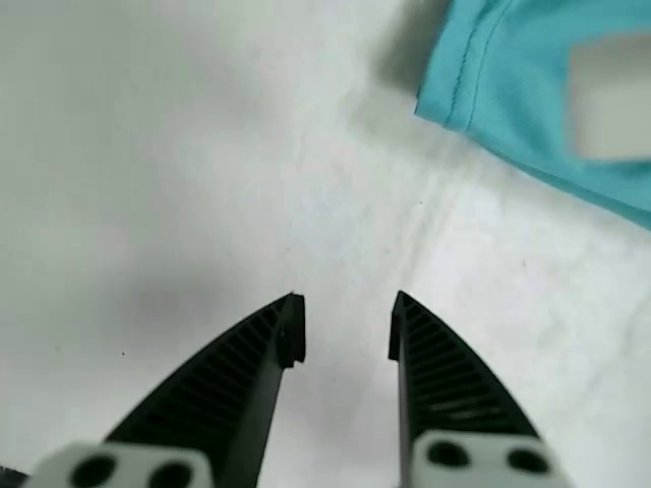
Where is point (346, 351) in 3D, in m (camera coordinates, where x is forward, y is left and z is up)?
(0.215, -0.010, -0.050)

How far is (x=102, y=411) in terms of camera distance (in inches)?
9.23

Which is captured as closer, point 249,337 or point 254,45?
point 249,337

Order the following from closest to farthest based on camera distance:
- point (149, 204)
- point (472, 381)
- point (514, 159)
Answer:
point (472, 381), point (514, 159), point (149, 204)

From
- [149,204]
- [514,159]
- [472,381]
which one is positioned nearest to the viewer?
[472,381]

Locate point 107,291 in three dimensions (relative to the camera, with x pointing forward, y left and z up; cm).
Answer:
(21.5, 10.2, -2.2)

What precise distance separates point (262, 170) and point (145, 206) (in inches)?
2.16

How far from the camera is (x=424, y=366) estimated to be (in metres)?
0.10

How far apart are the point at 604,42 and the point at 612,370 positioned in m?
0.14

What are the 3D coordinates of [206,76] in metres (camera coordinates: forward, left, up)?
(0.184, 0.047, 0.067)

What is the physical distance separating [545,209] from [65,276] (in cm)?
21.5

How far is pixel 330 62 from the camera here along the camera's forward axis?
0.18 meters

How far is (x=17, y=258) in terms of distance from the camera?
0.700 ft

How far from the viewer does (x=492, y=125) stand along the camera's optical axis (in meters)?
0.16

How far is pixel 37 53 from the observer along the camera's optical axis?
0.610ft

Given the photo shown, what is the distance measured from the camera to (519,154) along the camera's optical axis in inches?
6.39

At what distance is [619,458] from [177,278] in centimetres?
22.9

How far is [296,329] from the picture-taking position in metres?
0.13

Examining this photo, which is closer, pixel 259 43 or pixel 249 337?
pixel 249 337

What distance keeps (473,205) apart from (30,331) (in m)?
0.22

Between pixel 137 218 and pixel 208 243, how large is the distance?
33 mm

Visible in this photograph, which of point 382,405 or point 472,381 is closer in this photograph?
point 472,381

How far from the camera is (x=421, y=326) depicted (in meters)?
0.12
